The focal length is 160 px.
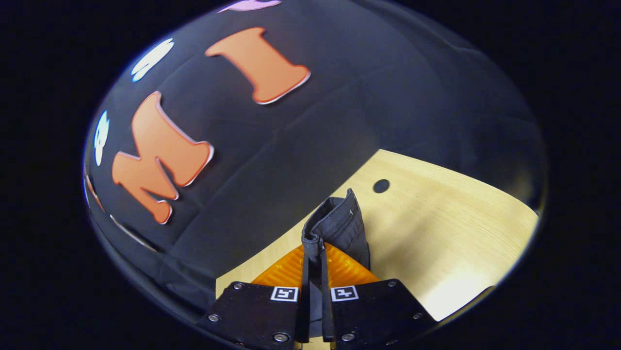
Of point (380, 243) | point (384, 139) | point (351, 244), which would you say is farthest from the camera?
point (384, 139)

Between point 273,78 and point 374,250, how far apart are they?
51.4 centimetres

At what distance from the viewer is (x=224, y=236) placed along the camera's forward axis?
0.423m

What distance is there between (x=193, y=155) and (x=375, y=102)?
58.4 cm

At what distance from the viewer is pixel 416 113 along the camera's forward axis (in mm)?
437

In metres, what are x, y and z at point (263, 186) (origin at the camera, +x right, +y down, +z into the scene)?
(-0.134, 0.025, 0.416)

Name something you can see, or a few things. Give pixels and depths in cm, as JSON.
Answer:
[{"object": "table", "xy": [436, 228], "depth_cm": 22.2}]

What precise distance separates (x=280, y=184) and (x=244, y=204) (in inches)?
4.96

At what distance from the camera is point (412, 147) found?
529mm

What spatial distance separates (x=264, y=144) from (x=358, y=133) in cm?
30.8

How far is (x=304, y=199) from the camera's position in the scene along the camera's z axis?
0.500 meters

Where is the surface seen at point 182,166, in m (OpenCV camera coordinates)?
(-0.322, -0.034, 0.285)

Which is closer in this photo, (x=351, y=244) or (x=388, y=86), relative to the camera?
(x=351, y=244)

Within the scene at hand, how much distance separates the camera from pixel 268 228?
487mm

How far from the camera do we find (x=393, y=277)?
207mm

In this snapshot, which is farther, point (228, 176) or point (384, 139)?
point (384, 139)

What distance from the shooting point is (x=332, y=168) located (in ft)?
1.637

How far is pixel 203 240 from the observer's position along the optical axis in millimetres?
392
